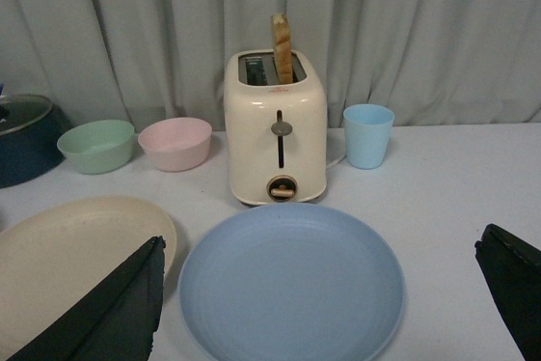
Q: How far does the beige plate located at x=37, y=268 sit from the gripper fingertips (centimeters)? Digits only.
A: 44.6
Q: Please say distance from gripper finger tip until the blue plate located at x=291, y=288. I need it in centimeters. Digits only.
A: 32.4
